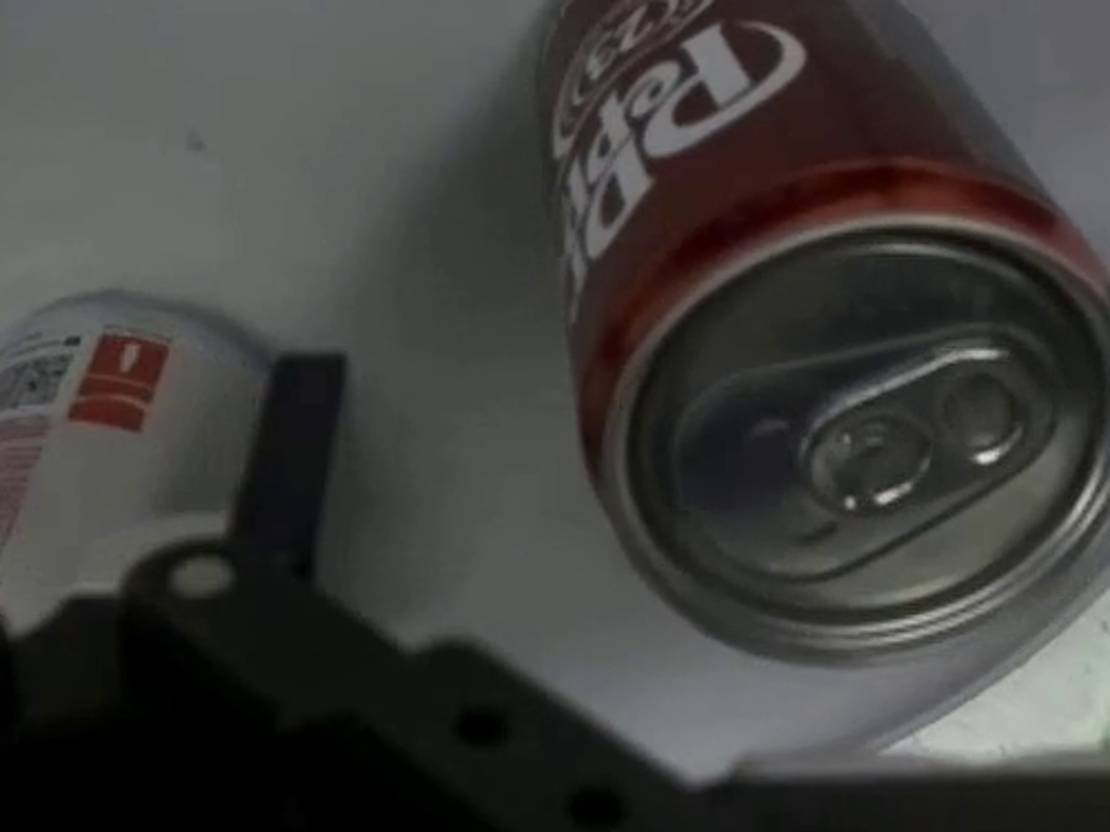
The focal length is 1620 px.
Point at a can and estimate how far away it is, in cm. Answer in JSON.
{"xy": [849, 325], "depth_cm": 15.4}
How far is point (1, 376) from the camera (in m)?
0.257
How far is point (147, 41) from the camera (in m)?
0.253
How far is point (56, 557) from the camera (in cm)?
21.6
